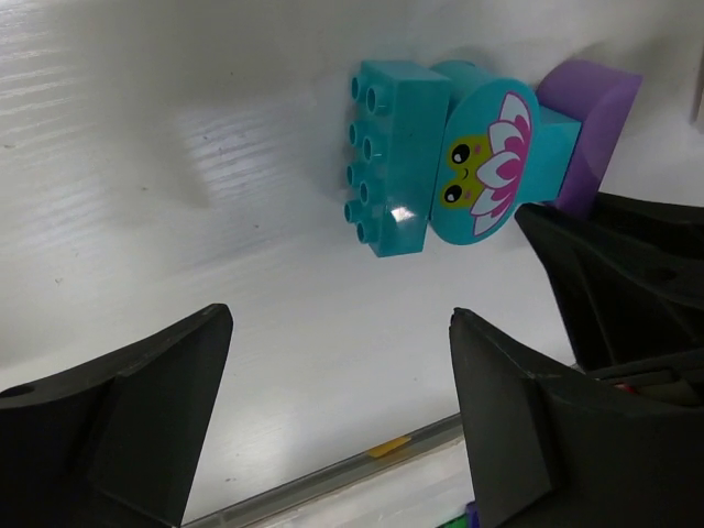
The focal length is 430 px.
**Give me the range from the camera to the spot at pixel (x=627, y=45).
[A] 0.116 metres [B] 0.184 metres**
B

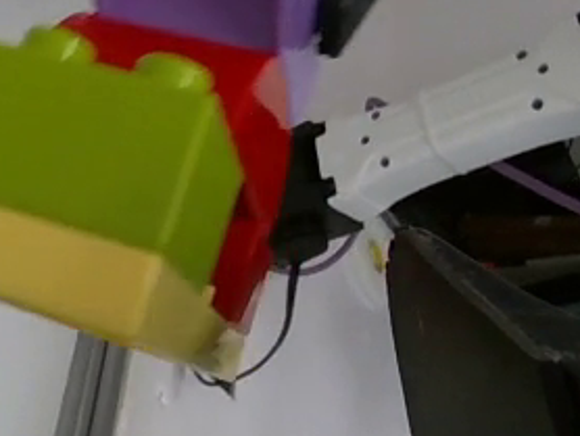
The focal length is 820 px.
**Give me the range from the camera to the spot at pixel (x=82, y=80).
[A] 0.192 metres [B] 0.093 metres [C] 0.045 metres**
B

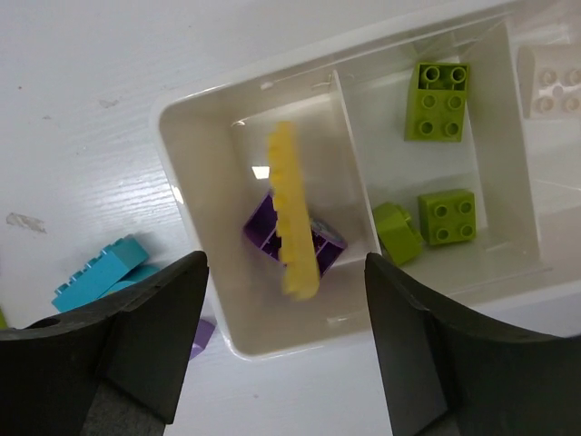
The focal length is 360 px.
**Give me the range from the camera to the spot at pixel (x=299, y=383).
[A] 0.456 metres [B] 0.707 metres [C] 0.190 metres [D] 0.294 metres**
D

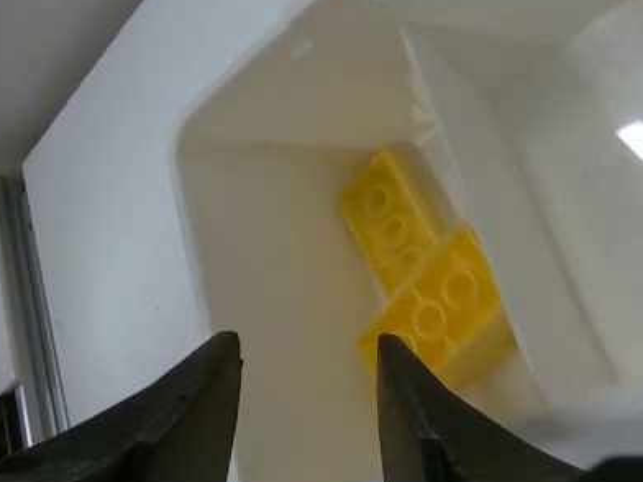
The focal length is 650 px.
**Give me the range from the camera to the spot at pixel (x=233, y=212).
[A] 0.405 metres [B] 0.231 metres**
B

